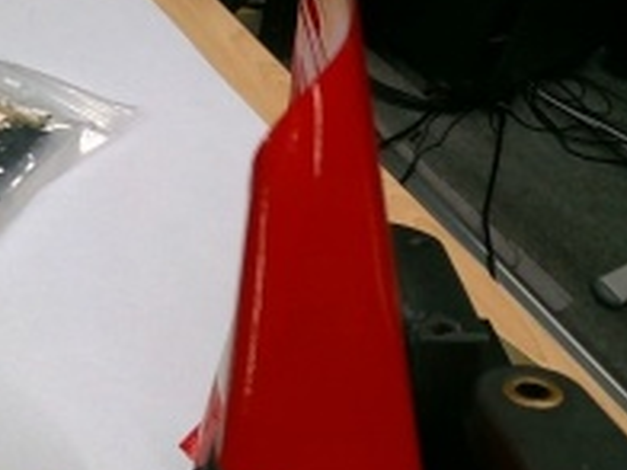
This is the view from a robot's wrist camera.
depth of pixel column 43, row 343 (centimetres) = 36.8
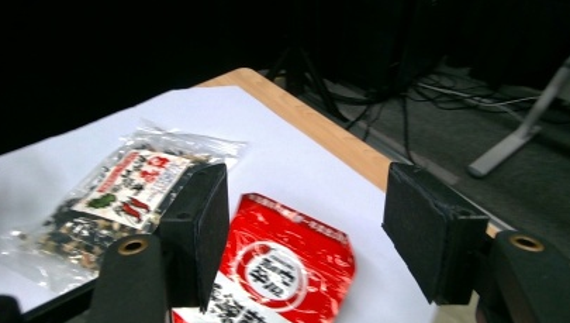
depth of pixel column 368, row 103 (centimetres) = 170.4
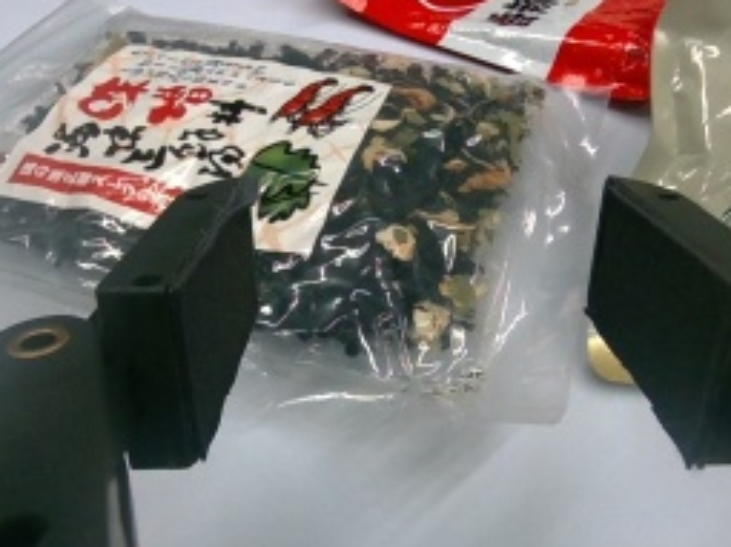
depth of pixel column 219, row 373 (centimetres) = 9.0
